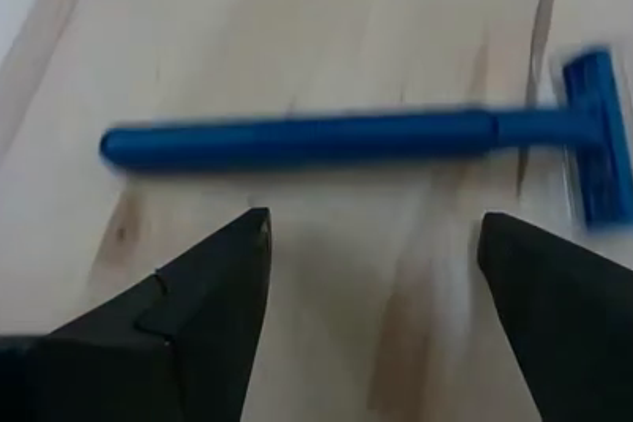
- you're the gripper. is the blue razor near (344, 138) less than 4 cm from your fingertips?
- Yes.
